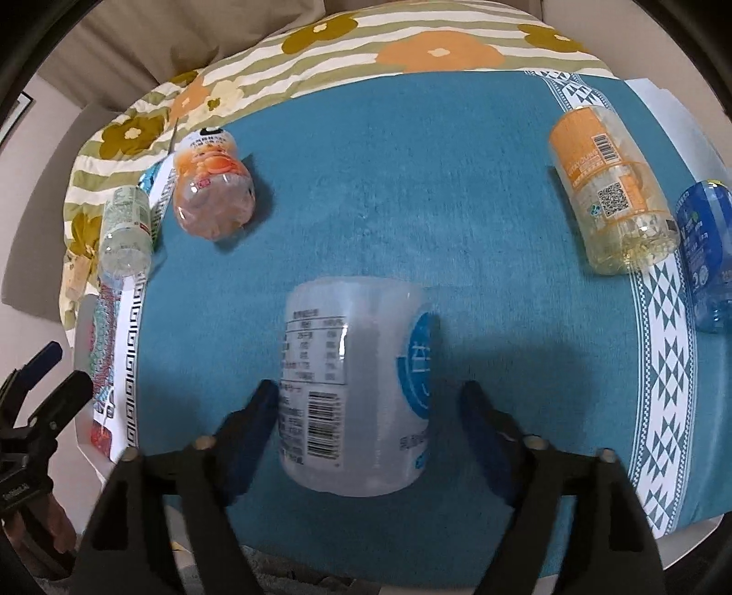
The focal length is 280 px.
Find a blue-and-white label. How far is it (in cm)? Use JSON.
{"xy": [357, 389], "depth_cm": 8.5}
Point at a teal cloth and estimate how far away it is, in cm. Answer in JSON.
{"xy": [412, 183], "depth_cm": 16.1}
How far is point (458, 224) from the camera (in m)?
0.148
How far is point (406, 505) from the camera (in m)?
0.123
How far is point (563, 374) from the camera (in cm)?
11.7
